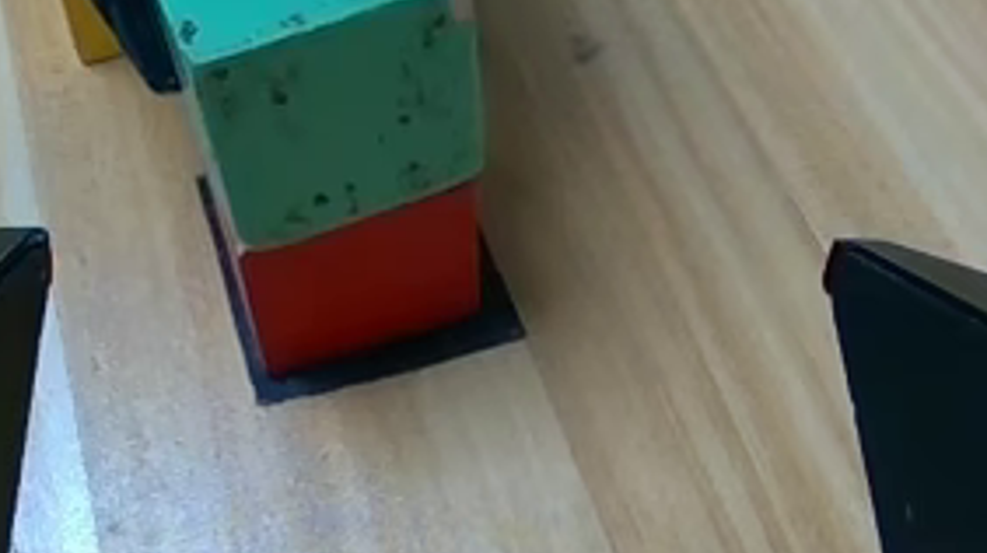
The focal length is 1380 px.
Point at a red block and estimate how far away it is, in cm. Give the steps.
Position in the image: (393, 278)
Edge pixels: (243, 302), (477, 262)
Span in pixels = sqrt((477 - 243)**2 + (302 - 262)**2) = 237 px
True span ~ 4.1 cm
Distance = focal length * true span / span in pixels = 1380 * 4.1 / 237 = 23.9 cm
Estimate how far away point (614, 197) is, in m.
0.261
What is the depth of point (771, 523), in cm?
22.0
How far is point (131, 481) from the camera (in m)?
0.235
